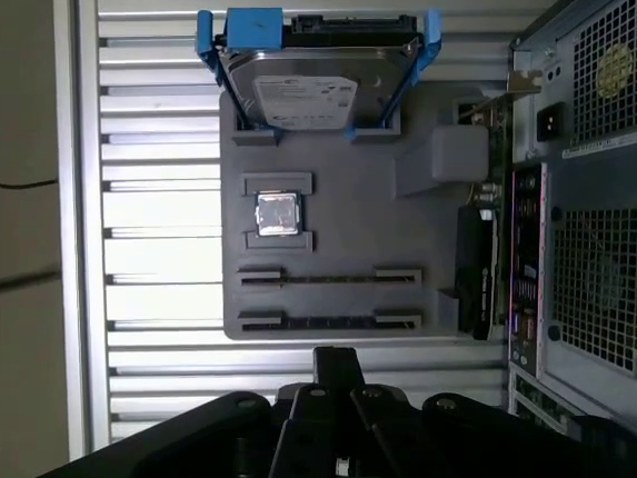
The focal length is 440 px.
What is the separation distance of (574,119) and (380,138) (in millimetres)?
132

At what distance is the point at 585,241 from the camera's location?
272mm

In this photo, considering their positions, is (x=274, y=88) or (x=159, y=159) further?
(x=159, y=159)

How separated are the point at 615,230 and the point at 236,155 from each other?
0.263m

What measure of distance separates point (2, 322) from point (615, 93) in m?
1.441

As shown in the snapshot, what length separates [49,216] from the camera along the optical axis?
1174mm

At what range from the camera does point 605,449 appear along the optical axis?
232mm

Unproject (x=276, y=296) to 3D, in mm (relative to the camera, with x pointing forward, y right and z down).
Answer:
(359, -35, 47)

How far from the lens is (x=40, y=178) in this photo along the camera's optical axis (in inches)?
46.27

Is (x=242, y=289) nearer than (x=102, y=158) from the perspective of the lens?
Yes

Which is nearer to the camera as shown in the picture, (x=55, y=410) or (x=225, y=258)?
(x=225, y=258)

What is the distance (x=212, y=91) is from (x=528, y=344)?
31.9 centimetres

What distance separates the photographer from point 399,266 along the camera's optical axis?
1.192ft

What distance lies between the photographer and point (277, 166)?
1.169 ft

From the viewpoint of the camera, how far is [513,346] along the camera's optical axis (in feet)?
1.173

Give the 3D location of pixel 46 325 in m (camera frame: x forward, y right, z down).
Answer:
(1.192, -0.762, 0.241)

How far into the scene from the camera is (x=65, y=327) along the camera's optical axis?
0.361 meters
